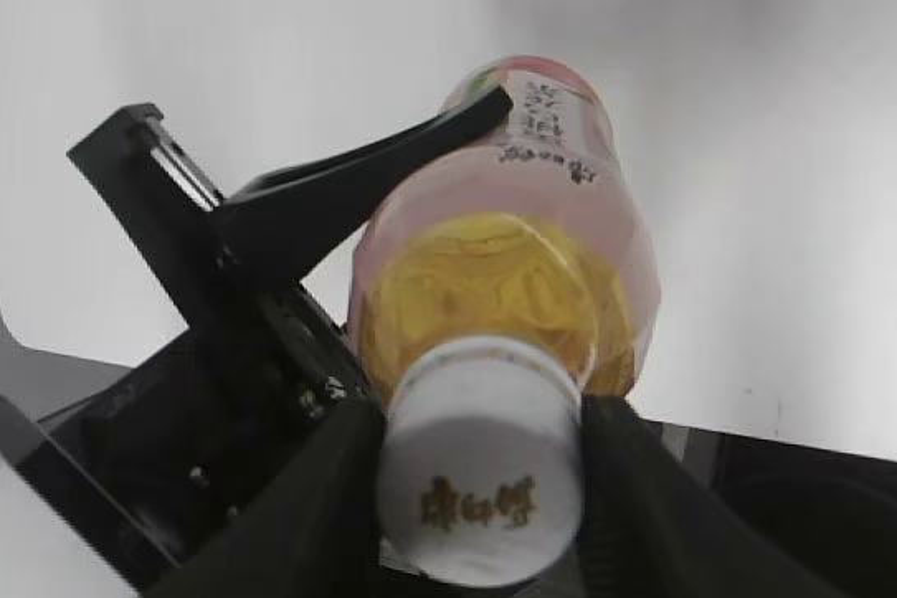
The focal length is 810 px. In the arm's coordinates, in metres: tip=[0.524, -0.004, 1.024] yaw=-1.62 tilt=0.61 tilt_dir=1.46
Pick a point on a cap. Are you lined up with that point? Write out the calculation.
Cap: pixel (481, 474)
Where the gripper would land if lowered straight down: (483, 457)
Gap right in the picture ≈ 0.008 m
Gap up in the picture ≈ 0.007 m, ignoring height (the point only appears below the landing spot because of the viewpoint)
Picture right, in the arm's axes = (cos(yaw), sin(yaw)) = (cos(-1.62), sin(-1.62)) = (-0.049, -0.999)
Picture up, in the arm's axes = (-sin(yaw), cos(yaw)) = (0.999, -0.049)
Move = gap right × picture right + gap up × picture up = 0.008 × (-0.049, -0.999) + 0.007 × (0.999, -0.049) = (0.007, -0.008) m
New position = tip + move = (0.524, -0.004) + (0.007, -0.008) = (0.531, -0.012) m
Distance to move = √(0.007² + (-0.008)²) = 0.011 m
Lined up (within 0.02 m)? 0.011 < 0.02, so yes
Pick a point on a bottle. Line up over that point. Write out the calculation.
Bottle: pixel (512, 278)
Where the gripper would land if lowered straight down: (483, 457)
Gap right in the picture ≈ -0.007 m, ignoring height (the point only appears right of the landing spot because of the viewpoint)
Gap up in the picture ≈ 0.022 m
Picture right, in the arm's axes = (cos(yaw), sin(yaw)) = (cos(-1.62), sin(-1.62)) = (-0.049, -0.999)
Picture up, in the arm's axes = (-sin(yaw), cos(yaw)) = (0.999, -0.049)
Move = gap right × picture right + gap up × picture up = -0.007 × (-0.049, -0.999) + 0.022 × (0.999, -0.049) = (0.022, 0.006) m
New position = tip + move = (0.524, -0.004) + (0.022, 0.006) = (0.546, 0.002) m
Distance to move = √(0.022² + 0.006²) = 0.023 m
Lined up already (within 0.02 m)? 0.023 ≥ 0.02, so no
